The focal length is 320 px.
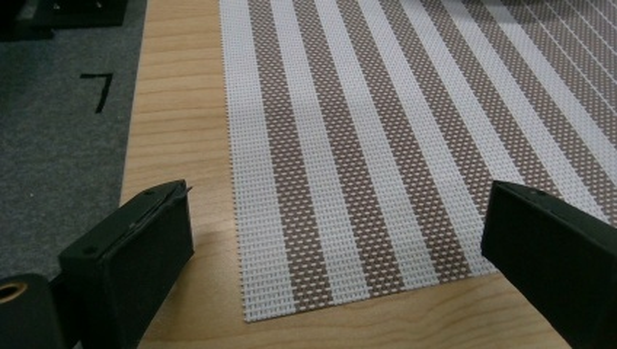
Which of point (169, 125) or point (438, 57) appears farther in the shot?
point (438, 57)

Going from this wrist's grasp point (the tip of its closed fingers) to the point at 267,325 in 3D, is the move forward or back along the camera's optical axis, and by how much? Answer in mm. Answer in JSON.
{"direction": "back", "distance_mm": 24}

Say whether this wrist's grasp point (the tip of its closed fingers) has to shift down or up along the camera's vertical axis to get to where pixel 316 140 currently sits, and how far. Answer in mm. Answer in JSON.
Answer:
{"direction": "up", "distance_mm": 21}

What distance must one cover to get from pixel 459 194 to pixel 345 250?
0.047 metres

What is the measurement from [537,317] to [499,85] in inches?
3.78

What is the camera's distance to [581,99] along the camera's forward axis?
0.451 feet

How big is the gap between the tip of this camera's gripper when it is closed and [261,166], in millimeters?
29

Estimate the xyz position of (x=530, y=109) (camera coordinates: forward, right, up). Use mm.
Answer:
(133, 94, 28)

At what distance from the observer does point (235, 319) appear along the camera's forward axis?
0.296 ft

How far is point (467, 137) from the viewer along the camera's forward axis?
0.408 feet

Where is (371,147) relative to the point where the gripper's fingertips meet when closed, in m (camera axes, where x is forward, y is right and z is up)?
(0.007, 0.014, 0.018)

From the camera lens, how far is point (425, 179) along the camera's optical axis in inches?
4.50

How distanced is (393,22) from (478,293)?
128mm

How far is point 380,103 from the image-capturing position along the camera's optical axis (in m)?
0.131

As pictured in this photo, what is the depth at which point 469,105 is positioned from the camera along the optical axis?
13.3 cm

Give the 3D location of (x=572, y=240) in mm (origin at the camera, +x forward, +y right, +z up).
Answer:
(62, 52, -13)

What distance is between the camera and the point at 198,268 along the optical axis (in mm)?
97

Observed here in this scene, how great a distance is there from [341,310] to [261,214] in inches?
1.53

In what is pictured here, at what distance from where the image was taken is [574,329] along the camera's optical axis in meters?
0.063

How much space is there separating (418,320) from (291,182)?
0.192 feet

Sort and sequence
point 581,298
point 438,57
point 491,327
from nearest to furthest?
point 581,298 → point 491,327 → point 438,57

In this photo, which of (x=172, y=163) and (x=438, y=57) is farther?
(x=438, y=57)

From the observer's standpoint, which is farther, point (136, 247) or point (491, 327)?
point (491, 327)

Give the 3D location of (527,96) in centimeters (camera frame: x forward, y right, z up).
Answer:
(13.7, 9.6, 3.4)

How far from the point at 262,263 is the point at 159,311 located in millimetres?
32

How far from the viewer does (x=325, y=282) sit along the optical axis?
96 mm

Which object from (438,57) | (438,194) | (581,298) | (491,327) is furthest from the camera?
(438,57)
